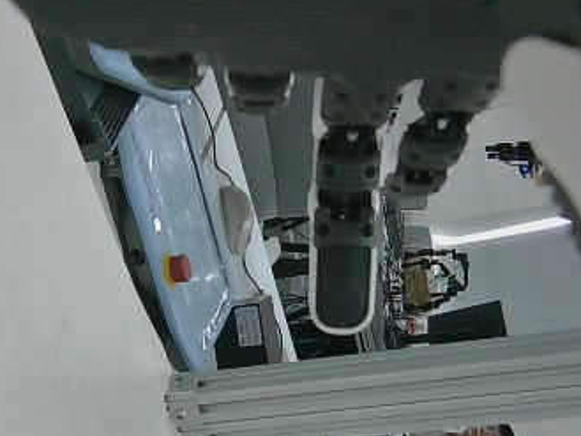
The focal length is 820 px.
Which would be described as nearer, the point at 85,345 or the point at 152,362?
the point at 85,345

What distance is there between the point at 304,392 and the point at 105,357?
0.521 ft

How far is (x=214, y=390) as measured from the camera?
2.078ft

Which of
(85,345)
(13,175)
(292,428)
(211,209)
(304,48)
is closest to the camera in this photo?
(304,48)

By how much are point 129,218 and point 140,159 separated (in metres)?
0.06

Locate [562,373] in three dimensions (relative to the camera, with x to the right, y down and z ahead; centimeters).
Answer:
(19.9, 11.4, 59.8)

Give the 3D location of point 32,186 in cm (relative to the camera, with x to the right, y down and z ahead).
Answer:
(-15.6, -1.9, 49.2)

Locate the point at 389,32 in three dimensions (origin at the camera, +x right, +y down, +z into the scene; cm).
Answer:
(1.1, -2.1, 9.6)

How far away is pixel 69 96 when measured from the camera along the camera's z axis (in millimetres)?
634

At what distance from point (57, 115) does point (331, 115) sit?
405 millimetres

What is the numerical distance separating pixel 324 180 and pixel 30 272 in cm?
30.3

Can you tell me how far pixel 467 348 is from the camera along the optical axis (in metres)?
0.61

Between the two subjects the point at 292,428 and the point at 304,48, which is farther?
the point at 292,428

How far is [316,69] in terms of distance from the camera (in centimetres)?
10.2

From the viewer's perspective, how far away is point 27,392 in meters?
0.45

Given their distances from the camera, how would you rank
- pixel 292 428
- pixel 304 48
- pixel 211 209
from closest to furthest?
pixel 304 48, pixel 292 428, pixel 211 209

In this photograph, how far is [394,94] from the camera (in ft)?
0.54

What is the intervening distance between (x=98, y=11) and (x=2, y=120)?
0.41m

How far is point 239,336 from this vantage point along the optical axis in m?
1.04

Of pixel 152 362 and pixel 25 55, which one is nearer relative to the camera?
pixel 25 55

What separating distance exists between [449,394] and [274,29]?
545 millimetres

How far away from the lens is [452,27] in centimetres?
9.6

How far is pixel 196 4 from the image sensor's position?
0.308 ft
